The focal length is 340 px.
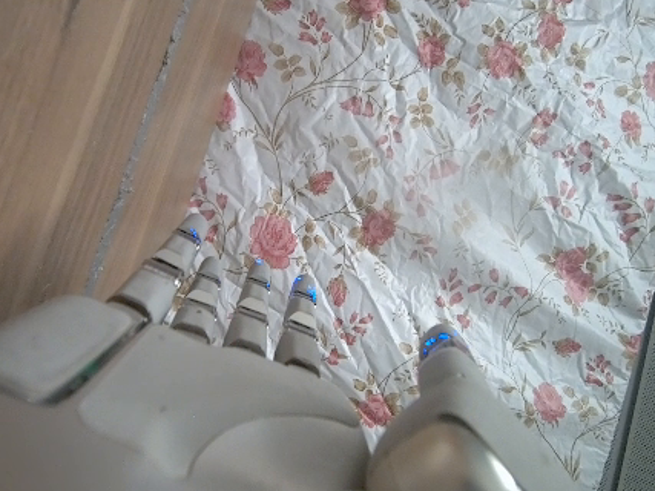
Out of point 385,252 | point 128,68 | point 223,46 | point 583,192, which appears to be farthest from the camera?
point 583,192

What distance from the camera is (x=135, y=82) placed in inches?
8.77

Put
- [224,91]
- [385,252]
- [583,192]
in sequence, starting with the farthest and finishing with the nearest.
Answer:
[583,192] > [385,252] > [224,91]

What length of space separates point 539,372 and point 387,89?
516mm

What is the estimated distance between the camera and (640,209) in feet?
2.222

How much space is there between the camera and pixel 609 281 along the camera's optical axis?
68.1cm

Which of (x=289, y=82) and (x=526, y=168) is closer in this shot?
(x=289, y=82)

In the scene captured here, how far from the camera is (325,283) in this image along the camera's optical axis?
55.7cm

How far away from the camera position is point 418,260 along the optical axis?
60.2 centimetres

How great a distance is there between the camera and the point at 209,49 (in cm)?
37.7

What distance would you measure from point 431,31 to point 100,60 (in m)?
0.564

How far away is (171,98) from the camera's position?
30.1cm

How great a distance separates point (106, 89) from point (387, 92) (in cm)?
47.9

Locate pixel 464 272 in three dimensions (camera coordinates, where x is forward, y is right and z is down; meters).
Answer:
(0.618, 0.223, 0.044)

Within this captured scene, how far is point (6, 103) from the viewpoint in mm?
120

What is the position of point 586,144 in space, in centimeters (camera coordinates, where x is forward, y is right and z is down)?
(66.2, 42.6, -15.2)

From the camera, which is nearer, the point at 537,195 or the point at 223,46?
the point at 223,46

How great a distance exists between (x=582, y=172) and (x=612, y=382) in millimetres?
346

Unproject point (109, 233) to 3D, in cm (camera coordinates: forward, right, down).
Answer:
(24.9, -17.3, -0.9)

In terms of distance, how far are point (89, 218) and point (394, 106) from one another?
0.502 metres

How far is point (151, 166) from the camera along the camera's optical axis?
297mm

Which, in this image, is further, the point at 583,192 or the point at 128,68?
the point at 583,192

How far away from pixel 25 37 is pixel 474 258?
2.036 feet
